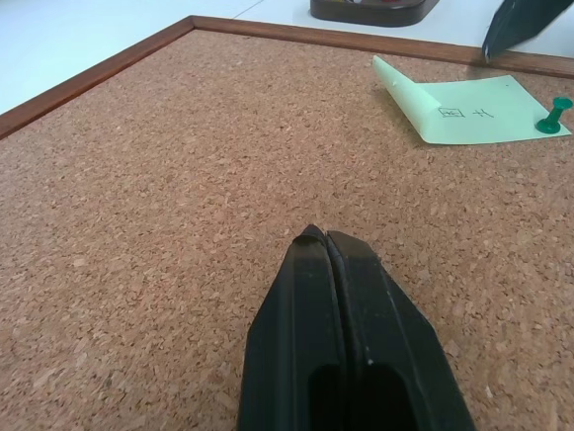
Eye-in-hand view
1. Compare the point at [567, 408] with the point at [424, 148]: which one is closer to the camera? Tell me briefly.
The point at [567, 408] is the nearer one.
2. Length of the straight line joining the point at [324, 99] and the point at [567, 408]? (Unit: cm) Tell me briefly.
I'd say 14.4 cm.
3. Camera distance of the point at [269, 169]? (Unit: cm) Tell me briefly.
Close to 14.7 cm.
